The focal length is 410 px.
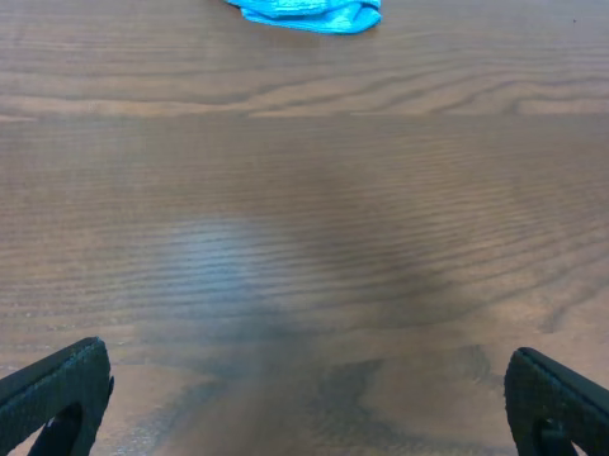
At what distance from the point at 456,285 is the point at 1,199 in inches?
10.33

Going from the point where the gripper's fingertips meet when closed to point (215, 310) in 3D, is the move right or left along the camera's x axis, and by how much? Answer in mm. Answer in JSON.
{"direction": "left", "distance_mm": 46}

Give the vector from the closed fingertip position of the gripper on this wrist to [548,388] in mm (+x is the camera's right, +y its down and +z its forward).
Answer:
(48, -3, -15)

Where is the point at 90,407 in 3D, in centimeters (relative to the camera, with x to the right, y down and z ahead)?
(-4.6, 3.9, 8.9)

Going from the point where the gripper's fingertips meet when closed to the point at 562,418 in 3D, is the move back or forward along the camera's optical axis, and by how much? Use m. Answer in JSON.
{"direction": "back", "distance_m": 0.019}

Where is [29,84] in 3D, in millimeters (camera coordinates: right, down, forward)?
(-191, -100, 283)

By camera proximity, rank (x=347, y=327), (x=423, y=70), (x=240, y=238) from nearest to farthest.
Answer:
(x=347, y=327) < (x=240, y=238) < (x=423, y=70)

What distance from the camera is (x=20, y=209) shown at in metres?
0.228

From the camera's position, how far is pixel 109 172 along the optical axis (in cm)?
25.0

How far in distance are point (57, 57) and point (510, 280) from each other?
0.349 meters

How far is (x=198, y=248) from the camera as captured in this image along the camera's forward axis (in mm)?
229

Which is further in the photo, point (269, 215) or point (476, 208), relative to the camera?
point (476, 208)

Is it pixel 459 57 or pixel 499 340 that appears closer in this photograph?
pixel 499 340

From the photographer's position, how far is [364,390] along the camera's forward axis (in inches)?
7.78

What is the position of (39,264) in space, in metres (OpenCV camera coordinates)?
(-0.136, 0.019, 0.211)

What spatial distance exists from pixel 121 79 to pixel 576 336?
13.39 inches

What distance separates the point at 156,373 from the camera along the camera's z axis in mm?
190

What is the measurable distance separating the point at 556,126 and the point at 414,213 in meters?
0.173

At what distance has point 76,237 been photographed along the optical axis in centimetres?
22.3

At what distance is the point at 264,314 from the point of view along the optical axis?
0.212 meters

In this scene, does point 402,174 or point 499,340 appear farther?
point 402,174

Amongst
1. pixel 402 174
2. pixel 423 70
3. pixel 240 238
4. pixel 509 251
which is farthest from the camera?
pixel 423 70

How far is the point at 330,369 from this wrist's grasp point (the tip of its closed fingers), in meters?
0.113

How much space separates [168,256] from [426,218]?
0.159 m

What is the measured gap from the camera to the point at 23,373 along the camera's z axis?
74mm

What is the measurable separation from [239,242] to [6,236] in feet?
0.401

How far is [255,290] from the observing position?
219mm
